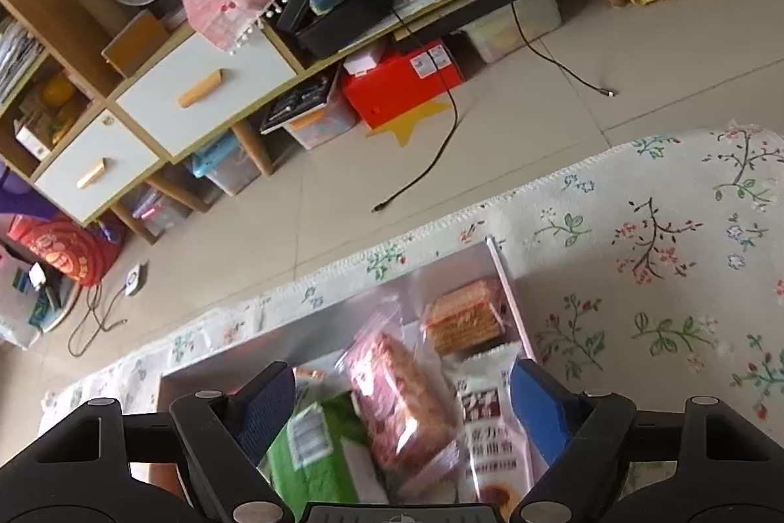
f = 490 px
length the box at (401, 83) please Around 22.2 cm long.
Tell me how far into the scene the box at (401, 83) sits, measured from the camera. Somewhere near 93.7 cm.
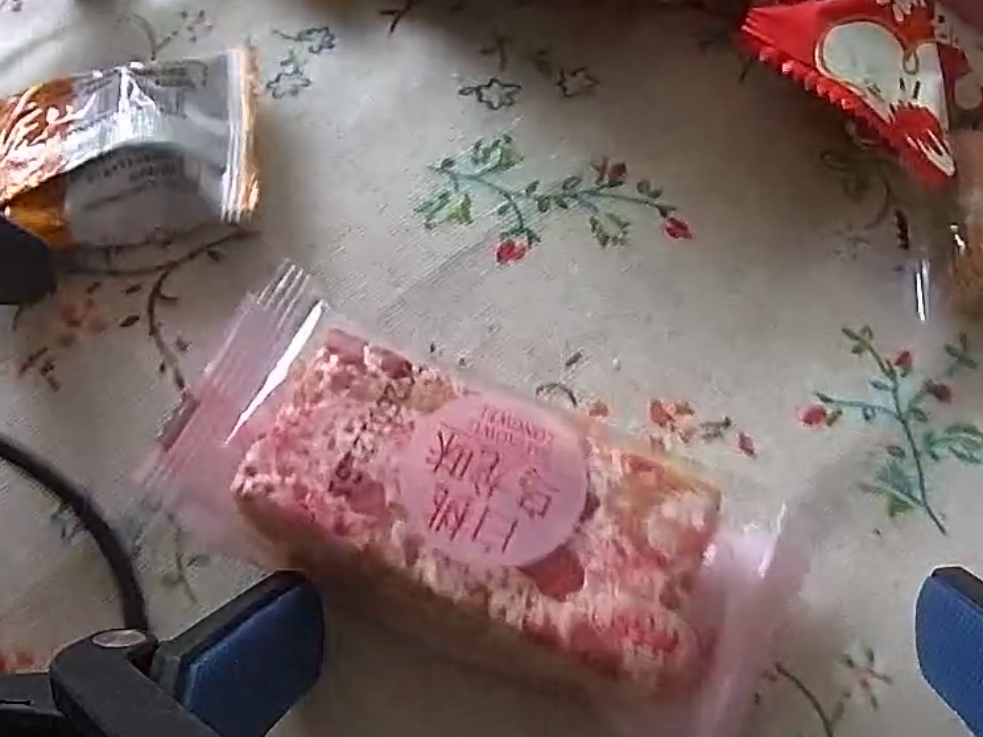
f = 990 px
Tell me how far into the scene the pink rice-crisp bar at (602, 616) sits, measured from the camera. Somewhere near 13.4 cm.
